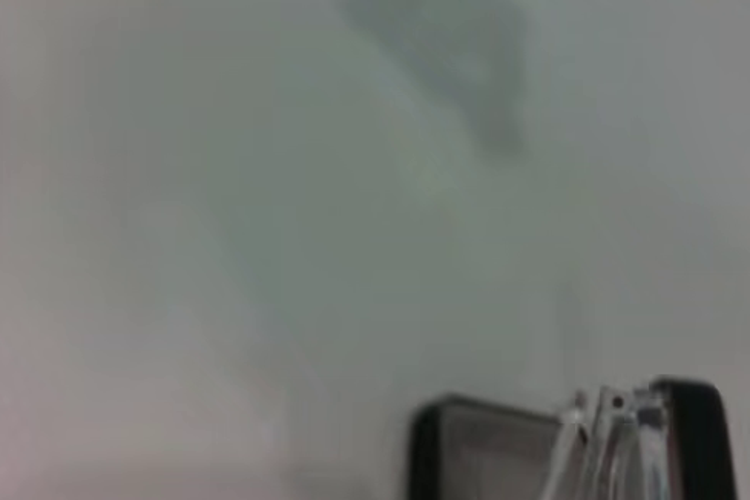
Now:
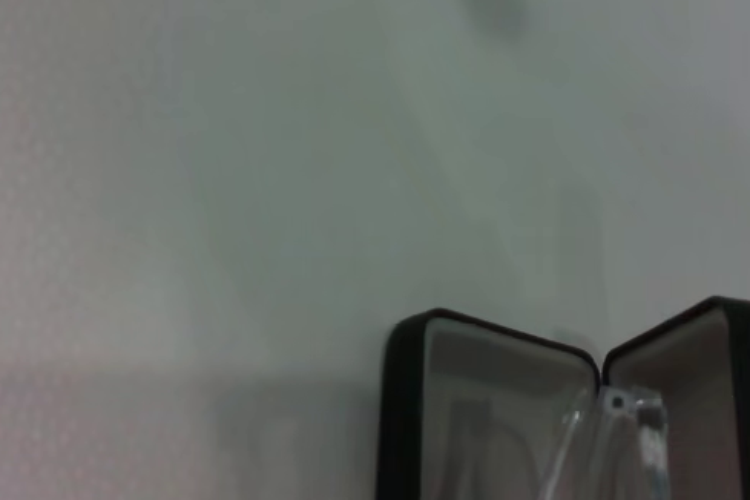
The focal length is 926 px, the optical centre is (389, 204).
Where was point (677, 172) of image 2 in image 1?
[654, 247]
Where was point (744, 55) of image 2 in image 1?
[713, 141]
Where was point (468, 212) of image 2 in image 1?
[474, 294]
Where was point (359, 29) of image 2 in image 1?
[380, 156]
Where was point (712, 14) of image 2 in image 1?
[682, 108]
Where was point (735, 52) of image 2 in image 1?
[705, 139]
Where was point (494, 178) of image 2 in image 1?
[495, 265]
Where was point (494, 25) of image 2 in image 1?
[490, 139]
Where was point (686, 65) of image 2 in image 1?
[659, 154]
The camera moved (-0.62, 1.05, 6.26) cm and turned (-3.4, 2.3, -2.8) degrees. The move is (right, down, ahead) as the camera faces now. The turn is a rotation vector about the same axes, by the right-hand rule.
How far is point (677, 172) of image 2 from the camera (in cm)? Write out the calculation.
Same point in image 1: (654, 247)
Lens distortion: small
Without the rotation = (654, 247) rotated by (3.4, -2.3, 2.8) degrees = (613, 204)
Parallax in x = 613 - 677 = -64 px
Pixels from centre = 613 - 389 = 224 px
Depth = (focal length * move right - pixels from centre * move ahead) / parallax = (926 * (-0.62) - 224 * 6.26) / (-64) = (-574.12 - 1402.24) / (-64) = -1976.36 / (-64) = 30.9 cm
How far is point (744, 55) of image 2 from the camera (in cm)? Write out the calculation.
Same point in image 1: (713, 141)
Lens distortion: small
Without the rotation = (713, 141) rotated by (3.4, -2.3, 2.8) degrees = (677, 102)
Parallax in x = 677 - 744 = -67 px
Pixels from centre = 677 - 389 = 288 px
Depth = (focal length * move right - pixels from centre * move ahead) / parallax = (926 * (-0.62) - 288 * 6.26) / (-67) = (-574.12 - 1802.88) / (-67) = -2377 / (-67) = 35.5 cm
